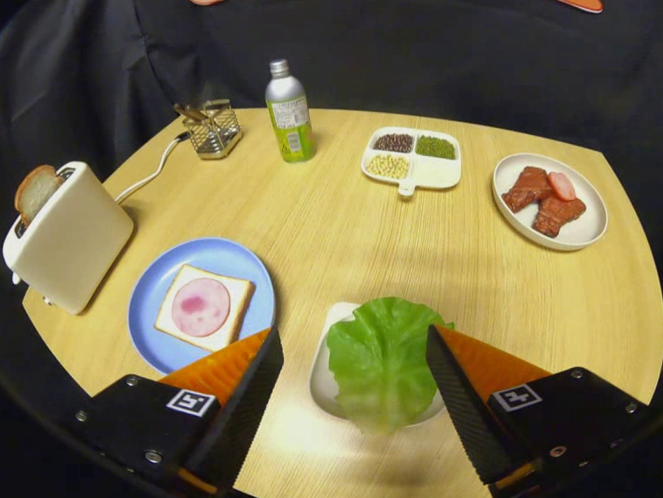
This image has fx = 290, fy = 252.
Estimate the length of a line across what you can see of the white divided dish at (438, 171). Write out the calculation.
Real size: about 16.2 cm
Edges: (361, 162), (461, 162)
Size in the image = 461 - 361 = 100 px
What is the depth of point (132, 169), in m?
0.549
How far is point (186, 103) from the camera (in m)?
0.914
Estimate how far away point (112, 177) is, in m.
0.540
